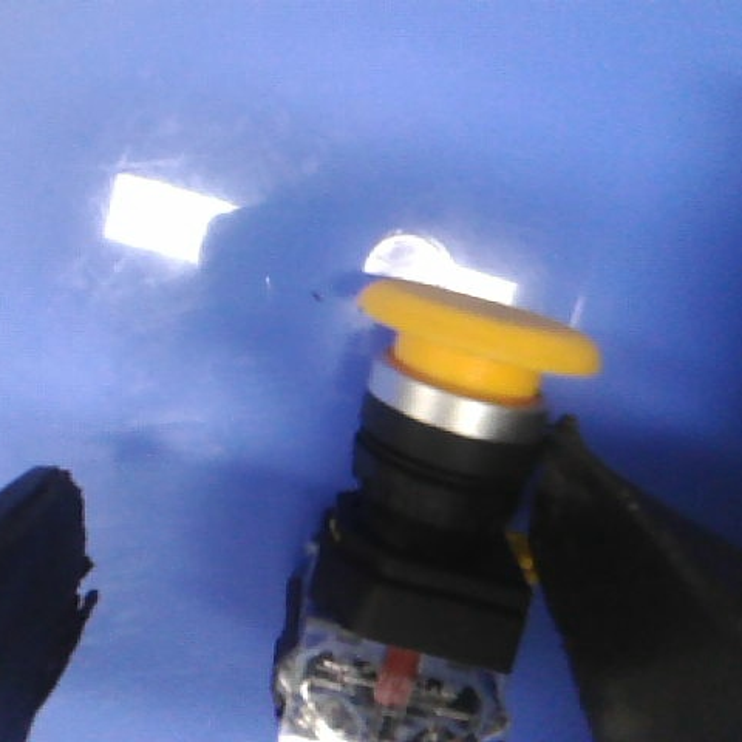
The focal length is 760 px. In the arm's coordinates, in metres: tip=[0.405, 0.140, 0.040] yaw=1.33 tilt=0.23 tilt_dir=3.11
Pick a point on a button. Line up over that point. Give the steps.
Button: pixel (439, 510)
Going straight down, the gripper lands at: (307, 537)
Gap right in the picture ≈ 0.019 m
Gap up in the picture ≈ 0.009 m
Picture right, in the arm's axes = (cos(yaw), sin(yaw)) = (cos(1.33), sin(1.33)) = (0.238, 0.971)
Picture up, in the arm's axes = (-sin(yaw), cos(yaw)) = (-0.971, 0.238)
Move = gap right * picture right + gap up * picture up = 0.019 * (0.238, 0.971) + 0.009 * (-0.971, 0.238) = (-0.004, 0.021) m
New position = tip + move = (0.405, 0.140) + (-0.004, 0.021) = (0.401, 0.161) m
Length of the move = sqrt((-0.004)^2 + 0.021^2) = 0.021 m
Lined up before the move (within 0.02 m)? 0.021 >= 0.02, so no
